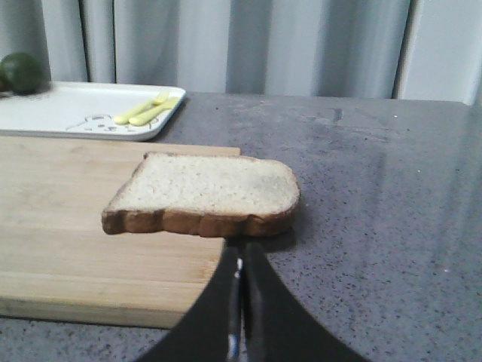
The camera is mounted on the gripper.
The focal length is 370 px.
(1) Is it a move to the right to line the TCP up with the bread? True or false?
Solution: False.
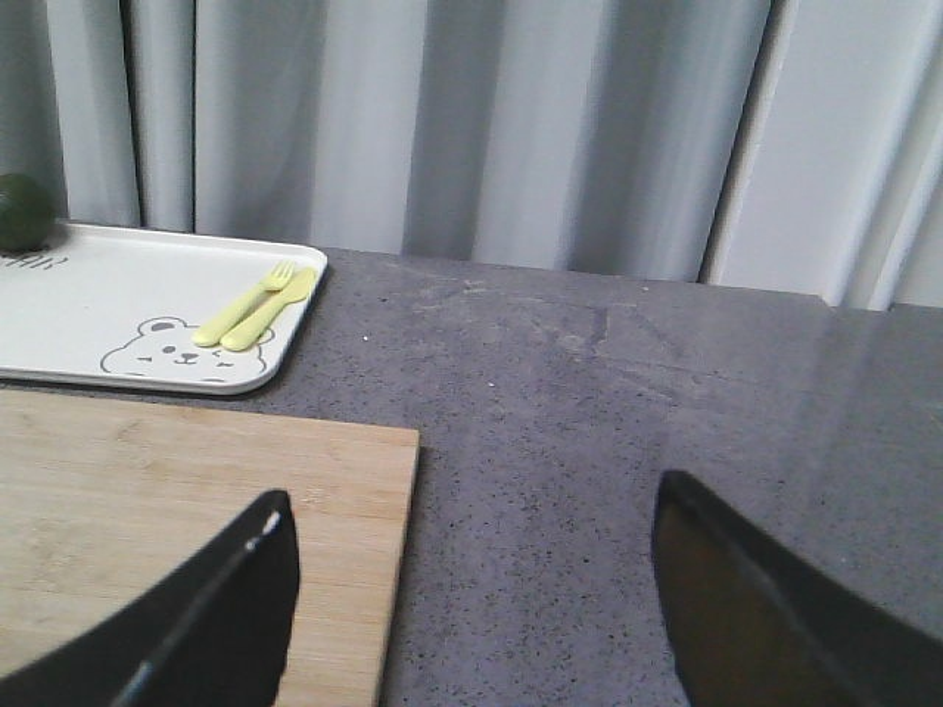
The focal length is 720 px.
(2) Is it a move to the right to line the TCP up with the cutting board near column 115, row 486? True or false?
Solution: False.
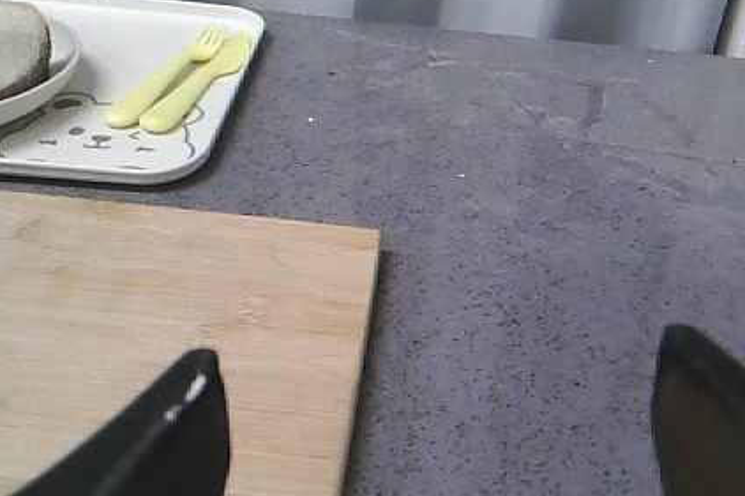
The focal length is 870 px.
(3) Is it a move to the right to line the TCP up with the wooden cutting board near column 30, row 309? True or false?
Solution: False.
